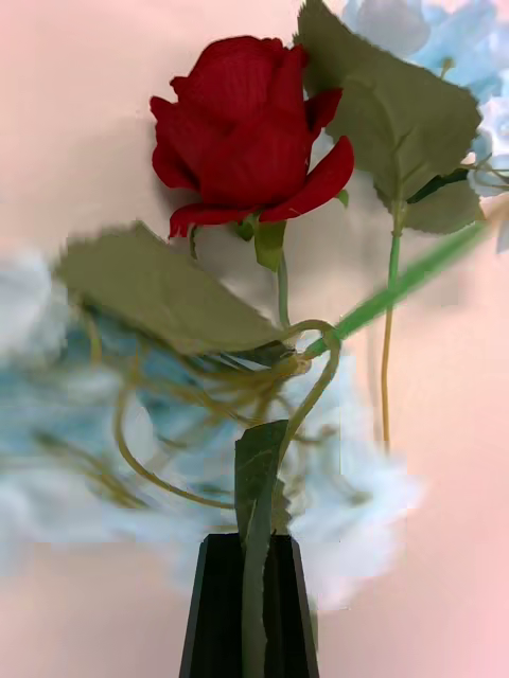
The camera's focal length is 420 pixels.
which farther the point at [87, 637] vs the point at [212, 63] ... The point at [87, 637]
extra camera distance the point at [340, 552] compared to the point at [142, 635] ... 4.9 cm
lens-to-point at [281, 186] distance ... 17.6 cm
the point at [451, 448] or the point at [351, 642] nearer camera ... The point at [351, 642]
